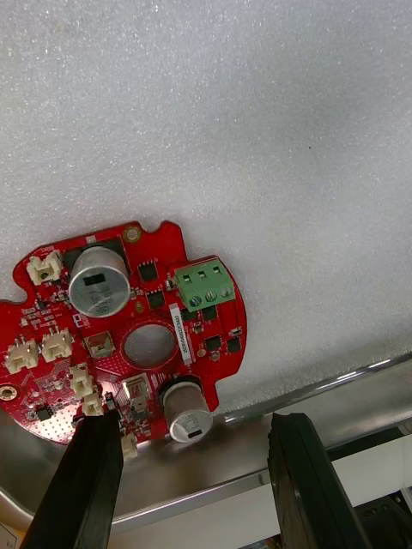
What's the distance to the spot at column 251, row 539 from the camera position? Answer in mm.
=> 226
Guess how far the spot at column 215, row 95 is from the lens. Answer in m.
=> 0.094
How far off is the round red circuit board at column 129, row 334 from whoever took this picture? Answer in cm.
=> 11.6
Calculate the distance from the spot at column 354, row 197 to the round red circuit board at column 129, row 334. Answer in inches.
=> 3.5
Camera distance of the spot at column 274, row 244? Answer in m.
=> 0.118
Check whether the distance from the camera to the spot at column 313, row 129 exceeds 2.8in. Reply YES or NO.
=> YES.
